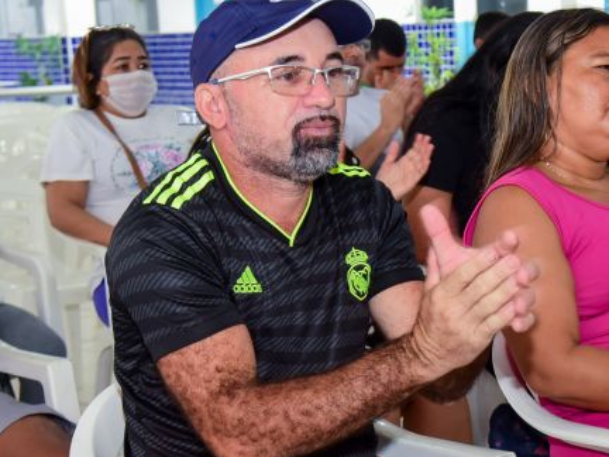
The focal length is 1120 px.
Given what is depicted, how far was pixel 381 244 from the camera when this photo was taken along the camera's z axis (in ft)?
6.18

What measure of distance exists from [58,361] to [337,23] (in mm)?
1200

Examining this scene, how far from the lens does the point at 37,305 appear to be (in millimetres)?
3801

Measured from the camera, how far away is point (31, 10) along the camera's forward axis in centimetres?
1943

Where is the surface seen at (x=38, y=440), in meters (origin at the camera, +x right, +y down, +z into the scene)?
(-0.53, 0.43, 2.31)

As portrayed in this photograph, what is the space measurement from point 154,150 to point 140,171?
109 millimetres

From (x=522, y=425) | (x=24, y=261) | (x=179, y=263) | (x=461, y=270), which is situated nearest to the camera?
(x=461, y=270)

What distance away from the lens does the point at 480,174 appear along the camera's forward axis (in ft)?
9.25

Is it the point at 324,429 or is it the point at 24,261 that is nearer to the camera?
the point at 324,429

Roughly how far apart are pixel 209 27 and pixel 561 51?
0.74 metres

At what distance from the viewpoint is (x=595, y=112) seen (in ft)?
6.91

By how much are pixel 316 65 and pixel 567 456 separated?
0.90 m

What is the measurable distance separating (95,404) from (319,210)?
19.0 inches

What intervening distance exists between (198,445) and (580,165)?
0.96m

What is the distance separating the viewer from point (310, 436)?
1525 mm

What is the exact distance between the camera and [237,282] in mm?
1691

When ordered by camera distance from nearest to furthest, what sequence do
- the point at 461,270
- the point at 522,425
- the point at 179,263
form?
the point at 461,270 < the point at 179,263 < the point at 522,425

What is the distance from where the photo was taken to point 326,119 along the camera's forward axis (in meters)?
1.77

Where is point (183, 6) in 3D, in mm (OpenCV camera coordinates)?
(-1799, -3331, 16993)

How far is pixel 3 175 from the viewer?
5134mm

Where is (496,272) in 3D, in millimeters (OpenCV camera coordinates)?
(230, 53, 1332)

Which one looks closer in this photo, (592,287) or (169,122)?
(592,287)

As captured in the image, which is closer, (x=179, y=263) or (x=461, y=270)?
(x=461, y=270)
